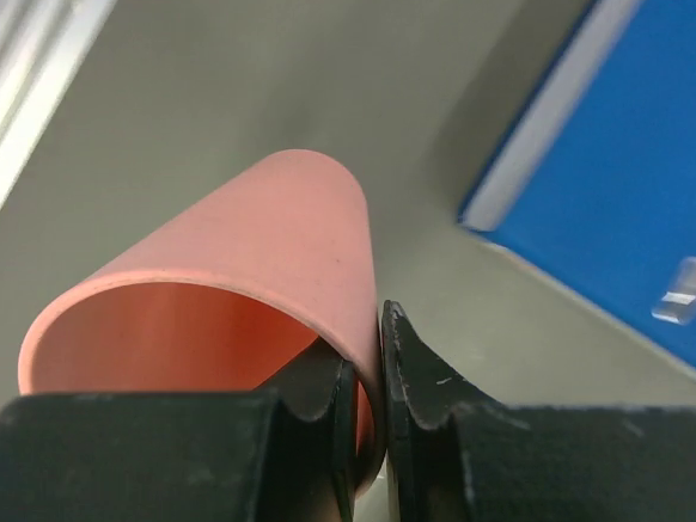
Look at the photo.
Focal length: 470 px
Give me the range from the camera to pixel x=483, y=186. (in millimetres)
Roughly 305 millimetres.
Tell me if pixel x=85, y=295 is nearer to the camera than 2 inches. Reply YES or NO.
NO
